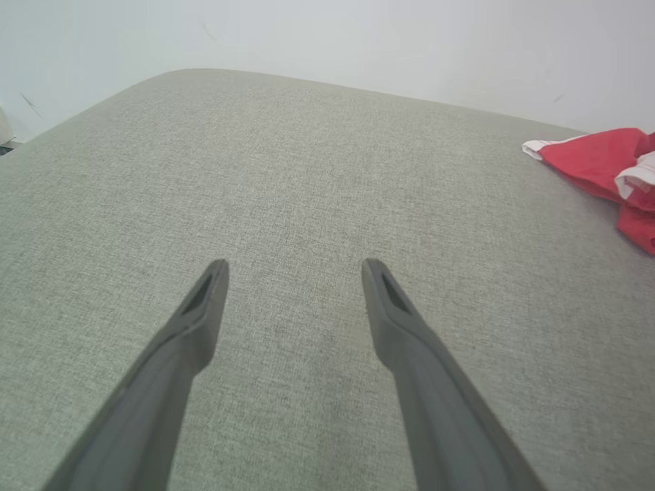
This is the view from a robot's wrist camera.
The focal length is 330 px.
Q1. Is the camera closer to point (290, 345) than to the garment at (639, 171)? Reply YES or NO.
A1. YES.

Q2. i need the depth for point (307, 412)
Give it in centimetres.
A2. ~14.3 centimetres.

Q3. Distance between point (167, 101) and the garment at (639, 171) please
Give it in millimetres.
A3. ~390 millimetres.

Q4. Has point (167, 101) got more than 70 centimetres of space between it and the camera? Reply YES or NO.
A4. NO.

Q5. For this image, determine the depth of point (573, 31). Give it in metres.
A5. ~0.503 metres.

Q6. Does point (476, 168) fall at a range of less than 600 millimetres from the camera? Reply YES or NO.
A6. YES.

